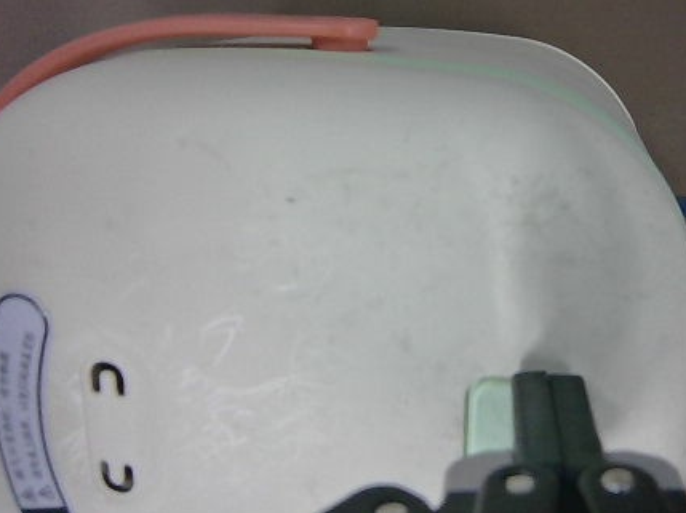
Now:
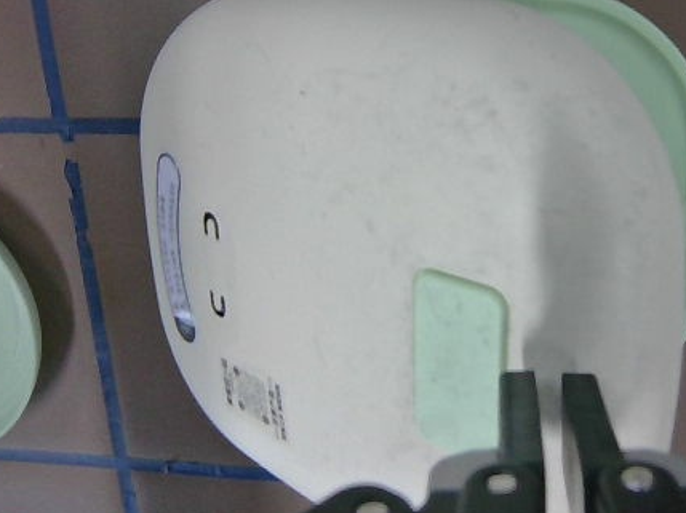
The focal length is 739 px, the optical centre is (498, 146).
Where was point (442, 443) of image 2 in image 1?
out of view
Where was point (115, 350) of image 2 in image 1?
hidden
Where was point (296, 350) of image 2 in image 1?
out of view
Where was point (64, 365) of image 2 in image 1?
out of view
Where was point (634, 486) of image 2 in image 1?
on the gripper
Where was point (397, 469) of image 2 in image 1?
out of view
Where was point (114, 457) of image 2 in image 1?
out of view
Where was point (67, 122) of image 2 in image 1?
out of view
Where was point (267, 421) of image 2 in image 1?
out of view
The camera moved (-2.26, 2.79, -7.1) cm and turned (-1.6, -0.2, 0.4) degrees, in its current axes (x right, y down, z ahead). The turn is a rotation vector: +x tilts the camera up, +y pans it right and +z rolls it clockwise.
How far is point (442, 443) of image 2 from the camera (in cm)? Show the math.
Match in image 1: out of view, so can't triangulate
Depth by eye ≈ 20.5 cm
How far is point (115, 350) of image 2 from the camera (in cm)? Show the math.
Match in image 1: hidden, so can't triangulate
Depth by eye ≈ 48.4 cm
